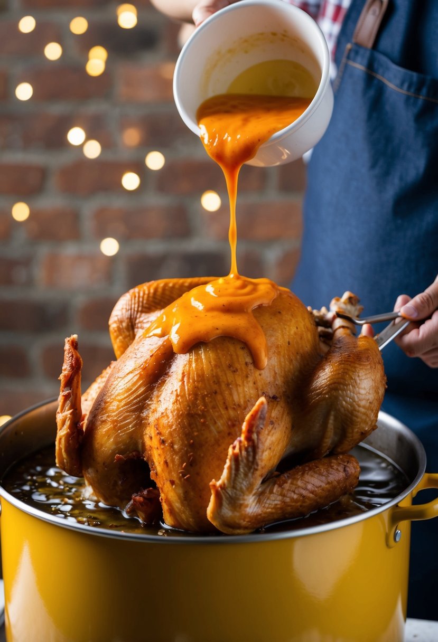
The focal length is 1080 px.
Input: Range to pixel (378, 196) in cm? Digits only.
Output: 127.7
Input: Pixel (36, 497) is it farther from camera than pixel (401, 193)? Return a boolean.
Output: false
Input: Based on this photo, what's the distance between the roasted turkey at (223, 414) and the metal tongs at (379, 318) in cm? Digits only.
Output: 23.2
Input: the depth at the metal tongs at (379, 318) in cm? Digits only.
Output: 111.9
Input: Give the depth of the roasted turkey relative to the camera. [cm] Digits only.
Output: 97.6
Input: Tell me the distance from the viewpoint to pixel (12, 438). [cm] Digits only.
Output: 110.6
Input: Using depth, how far is pixel (36, 497) from pixel (12, 438) in cm? Digits only.
Output: 8.5
